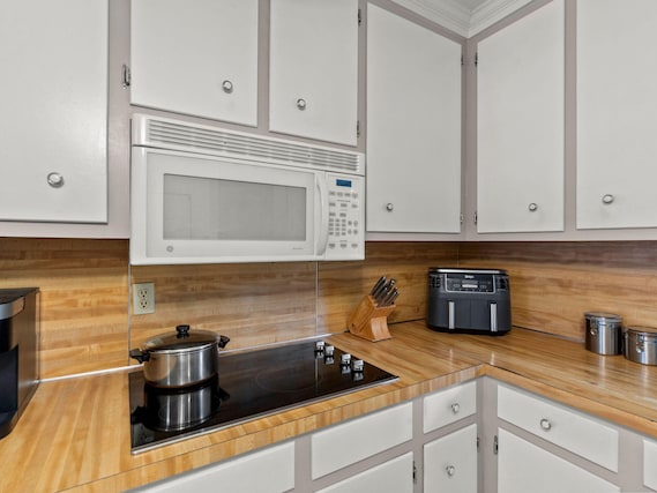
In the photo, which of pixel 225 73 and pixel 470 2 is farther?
pixel 470 2

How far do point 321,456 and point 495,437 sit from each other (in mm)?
710

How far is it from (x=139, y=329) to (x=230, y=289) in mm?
344

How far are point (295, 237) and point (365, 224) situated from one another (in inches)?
12.9

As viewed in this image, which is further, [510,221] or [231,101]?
[510,221]

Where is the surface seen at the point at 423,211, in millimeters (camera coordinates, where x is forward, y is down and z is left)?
(1538, -152, -416)

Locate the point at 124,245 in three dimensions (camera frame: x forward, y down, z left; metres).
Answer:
(1.23, 0.00, 0.71)

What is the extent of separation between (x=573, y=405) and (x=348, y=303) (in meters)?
0.95

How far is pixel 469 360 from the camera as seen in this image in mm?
1315

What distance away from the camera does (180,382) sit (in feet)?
3.36

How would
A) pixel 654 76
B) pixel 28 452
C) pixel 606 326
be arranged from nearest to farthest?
pixel 28 452
pixel 654 76
pixel 606 326

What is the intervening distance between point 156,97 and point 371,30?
0.89 meters

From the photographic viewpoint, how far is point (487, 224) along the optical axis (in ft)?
5.20

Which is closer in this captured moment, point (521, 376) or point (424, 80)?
point (521, 376)

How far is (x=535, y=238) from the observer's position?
56.6 inches

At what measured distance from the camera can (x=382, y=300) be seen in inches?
61.7

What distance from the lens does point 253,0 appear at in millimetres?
1137

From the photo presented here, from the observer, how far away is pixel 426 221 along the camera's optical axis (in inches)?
61.0

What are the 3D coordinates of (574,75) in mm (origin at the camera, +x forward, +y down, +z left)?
(1291, -631, -909)

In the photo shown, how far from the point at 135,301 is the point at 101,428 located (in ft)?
1.60

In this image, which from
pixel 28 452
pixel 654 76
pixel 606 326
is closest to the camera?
pixel 28 452

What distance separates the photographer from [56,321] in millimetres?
1137

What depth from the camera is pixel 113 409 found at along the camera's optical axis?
3.10ft
